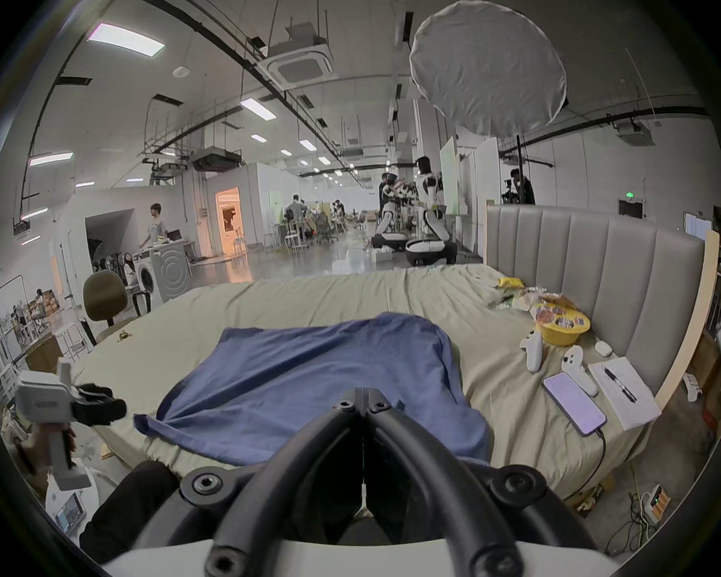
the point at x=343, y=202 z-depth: 23.2ft.
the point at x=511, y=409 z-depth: 1.0ft.
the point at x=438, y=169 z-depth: 17.2ft.
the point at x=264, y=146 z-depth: 21.2ft.
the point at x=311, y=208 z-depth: 22.2ft.
